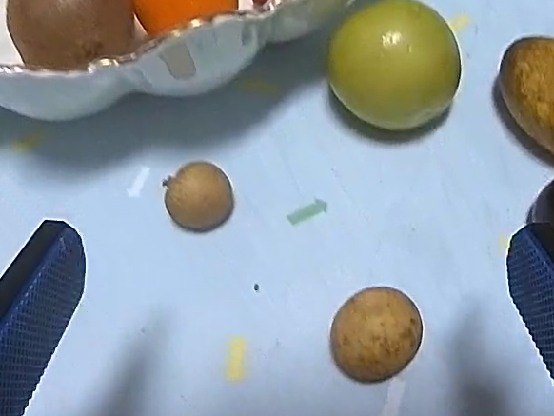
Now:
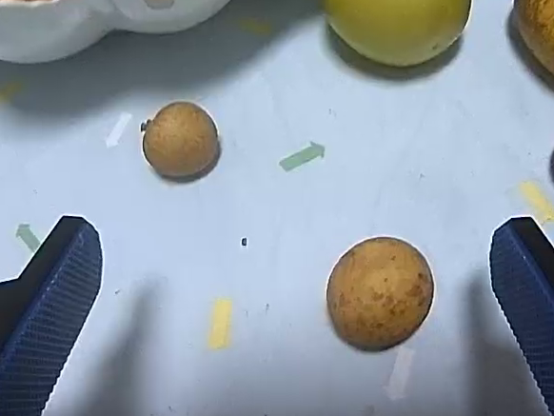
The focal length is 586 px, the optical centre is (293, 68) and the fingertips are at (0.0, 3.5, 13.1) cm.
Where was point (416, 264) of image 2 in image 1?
[408, 310]
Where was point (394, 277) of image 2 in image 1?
[389, 321]
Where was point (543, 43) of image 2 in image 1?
[524, 112]
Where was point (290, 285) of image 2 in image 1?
[299, 326]
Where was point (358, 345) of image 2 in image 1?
[357, 378]
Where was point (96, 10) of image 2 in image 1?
[124, 80]
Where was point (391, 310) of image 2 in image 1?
[387, 349]
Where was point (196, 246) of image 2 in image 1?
[213, 289]
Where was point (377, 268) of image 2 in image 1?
[375, 314]
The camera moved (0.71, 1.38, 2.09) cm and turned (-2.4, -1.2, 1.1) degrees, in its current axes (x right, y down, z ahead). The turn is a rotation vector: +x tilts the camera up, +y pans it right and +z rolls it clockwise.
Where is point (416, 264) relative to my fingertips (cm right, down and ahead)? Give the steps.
Same point in image 1: (408, 310)
Lens distortion: too large to triangulate
Depth ≈ 13.1 cm
Right of the camera ≈ 2.9 cm
Down from the camera ≈ 4.6 cm
Offset = (right, down, depth) - fingertips = (2.9, 4.6, 13.1) - (0.0, 3.5, 13.1) = (2.9, 1.1, 0.0) cm
Between the fingers? maybe
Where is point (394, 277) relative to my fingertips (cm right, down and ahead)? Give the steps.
Same point in image 1: (389, 321)
Lens distortion: too large to triangulate
Depth ≈ 12.7 cm
Right of the camera ≈ 2.3 cm
Down from the camera ≈ 4.8 cm
Offset = (right, down, depth) - fingertips = (2.3, 4.8, 12.7) - (0.0, 3.5, 13.1) = (2.3, 1.3, -0.4) cm
Between the fingers? maybe
